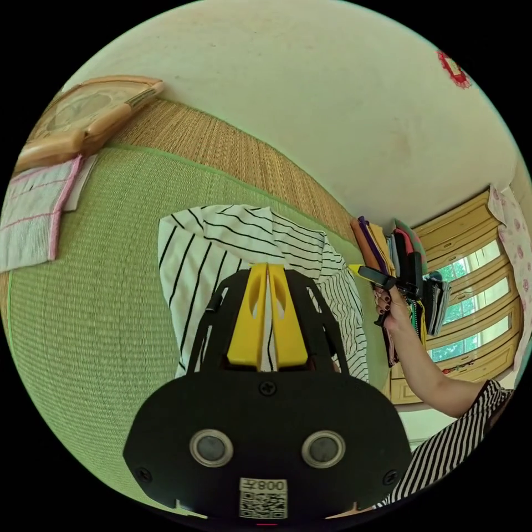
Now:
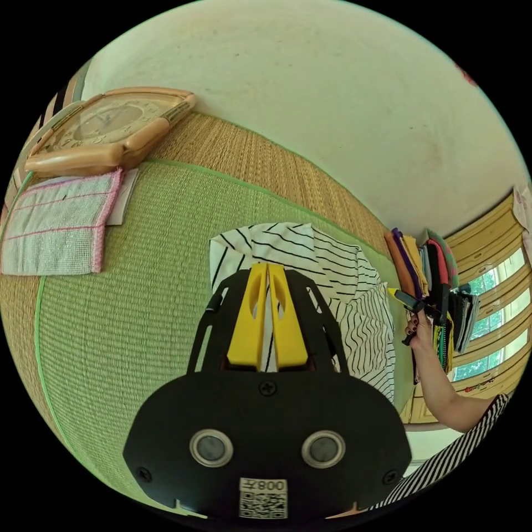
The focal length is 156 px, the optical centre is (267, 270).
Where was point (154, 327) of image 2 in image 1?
[103, 315]
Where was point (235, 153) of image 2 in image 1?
[195, 137]
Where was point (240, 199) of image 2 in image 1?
[195, 181]
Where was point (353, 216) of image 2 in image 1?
[318, 204]
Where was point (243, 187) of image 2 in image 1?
[198, 169]
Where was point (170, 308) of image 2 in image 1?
[118, 294]
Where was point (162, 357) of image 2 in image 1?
[112, 347]
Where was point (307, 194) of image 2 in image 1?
[268, 178]
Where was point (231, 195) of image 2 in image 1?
[186, 177]
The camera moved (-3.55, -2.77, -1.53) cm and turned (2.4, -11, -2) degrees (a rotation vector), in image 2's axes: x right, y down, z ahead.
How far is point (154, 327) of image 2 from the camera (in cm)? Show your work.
Same point in image 1: (103, 315)
Lens distortion: too large to triangulate
Estimated depth ≈ 21.4 cm
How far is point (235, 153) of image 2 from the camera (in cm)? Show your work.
Same point in image 1: (195, 137)
Lens distortion: too large to triangulate
Estimated depth ≈ 43.4 cm
